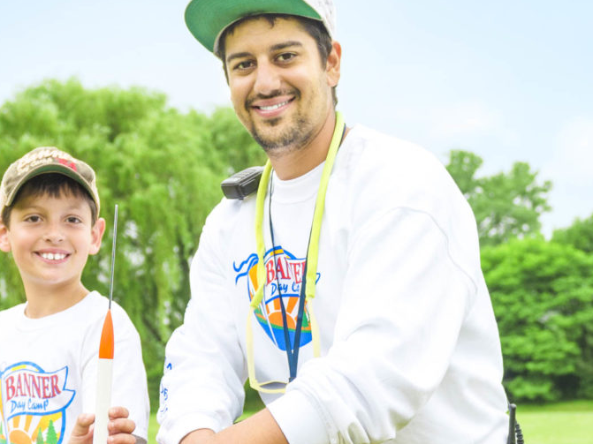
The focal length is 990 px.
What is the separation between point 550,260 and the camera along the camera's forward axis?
166ft

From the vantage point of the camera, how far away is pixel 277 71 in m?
2.62

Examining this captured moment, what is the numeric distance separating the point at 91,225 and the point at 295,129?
44.9 inches

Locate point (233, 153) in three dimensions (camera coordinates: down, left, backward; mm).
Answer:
(-2054, 1882, -29591)

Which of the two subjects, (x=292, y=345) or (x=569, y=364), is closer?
(x=292, y=345)

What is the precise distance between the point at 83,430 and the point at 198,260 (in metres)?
0.73

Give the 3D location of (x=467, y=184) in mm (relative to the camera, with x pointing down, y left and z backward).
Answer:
(-1998, -9162, -53961)

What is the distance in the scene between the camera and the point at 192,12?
265cm

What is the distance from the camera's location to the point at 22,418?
10.2 ft

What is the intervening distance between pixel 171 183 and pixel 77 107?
3706mm

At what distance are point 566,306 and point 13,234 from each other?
48626mm

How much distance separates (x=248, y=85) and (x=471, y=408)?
40.2 inches

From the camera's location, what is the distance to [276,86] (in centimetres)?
261

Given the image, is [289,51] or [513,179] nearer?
[289,51]

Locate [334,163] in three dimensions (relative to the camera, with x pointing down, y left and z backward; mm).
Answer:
(-157, -101, -2682)

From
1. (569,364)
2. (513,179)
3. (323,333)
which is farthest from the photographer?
(513,179)

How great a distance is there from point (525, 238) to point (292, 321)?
52.0 m

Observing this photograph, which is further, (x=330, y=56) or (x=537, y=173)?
(x=537, y=173)

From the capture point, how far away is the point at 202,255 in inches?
119

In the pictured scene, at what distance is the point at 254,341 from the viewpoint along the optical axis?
2.74 meters

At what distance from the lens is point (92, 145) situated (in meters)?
23.0

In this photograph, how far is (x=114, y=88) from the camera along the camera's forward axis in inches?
998

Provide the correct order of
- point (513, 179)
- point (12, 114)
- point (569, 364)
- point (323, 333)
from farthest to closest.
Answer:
point (513, 179), point (569, 364), point (12, 114), point (323, 333)
